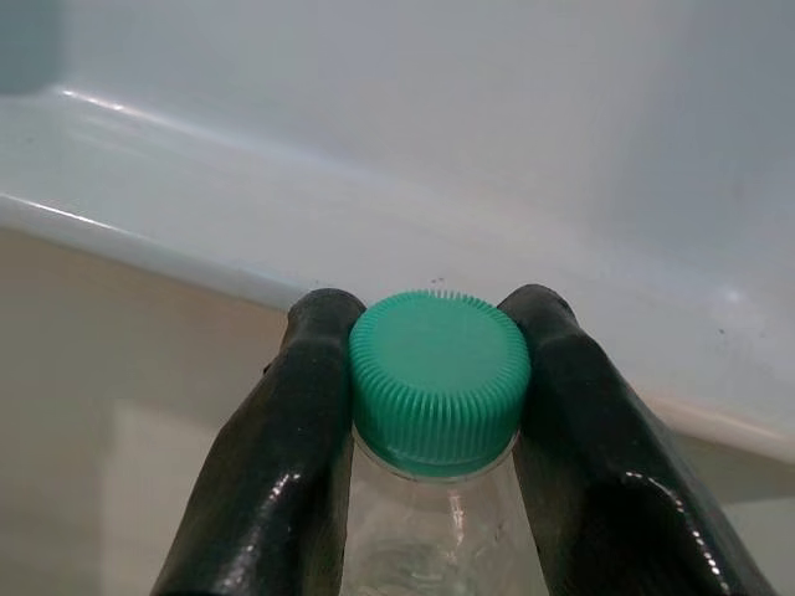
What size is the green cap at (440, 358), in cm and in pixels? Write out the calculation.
Real span: about 3.1 cm
Endpoints: (440, 292), (440, 476)
Apparent span = 476 - 292 = 184 px
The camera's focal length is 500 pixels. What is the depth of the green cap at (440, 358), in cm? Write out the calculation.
Depth = focal length * real span / apparent span = 500 * 3.1 / 184 = 8.4 cm
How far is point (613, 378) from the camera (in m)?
0.070
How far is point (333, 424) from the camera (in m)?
0.065
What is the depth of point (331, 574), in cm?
6.7
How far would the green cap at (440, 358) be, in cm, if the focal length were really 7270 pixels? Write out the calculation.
Depth = focal length * real span / apparent span = 7270 * 3.1 / 184 = 122.5 cm
